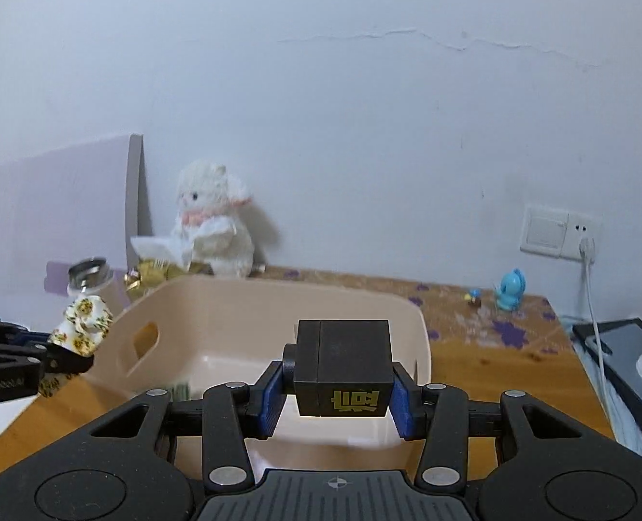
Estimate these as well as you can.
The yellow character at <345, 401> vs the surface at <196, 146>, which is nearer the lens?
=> The yellow character at <345, 401>
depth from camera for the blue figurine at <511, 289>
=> 55.0 cm
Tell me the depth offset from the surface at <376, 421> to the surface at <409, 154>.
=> 24.5 cm
